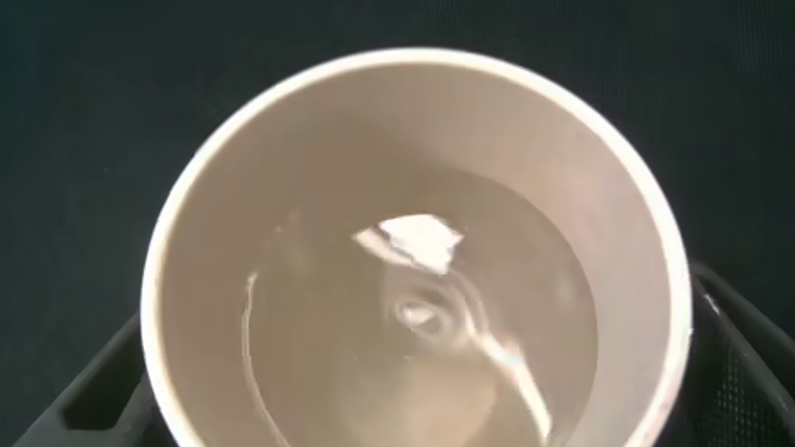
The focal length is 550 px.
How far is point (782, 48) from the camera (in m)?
0.198
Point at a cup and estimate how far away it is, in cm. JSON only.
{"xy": [386, 112], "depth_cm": 9.6}
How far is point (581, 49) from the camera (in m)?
0.201
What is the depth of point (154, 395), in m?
0.078
